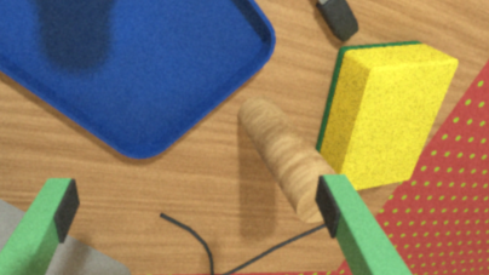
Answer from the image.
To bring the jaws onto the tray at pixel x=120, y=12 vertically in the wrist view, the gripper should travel 3.0 cm up.
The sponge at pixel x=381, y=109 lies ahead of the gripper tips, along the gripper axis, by 12.3 cm.
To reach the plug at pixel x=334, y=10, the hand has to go right.
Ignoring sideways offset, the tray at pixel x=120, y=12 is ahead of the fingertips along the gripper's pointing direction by 11.0 cm.
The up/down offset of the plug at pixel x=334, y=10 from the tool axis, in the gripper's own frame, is 2.5 cm up.
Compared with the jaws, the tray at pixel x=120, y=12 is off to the left.
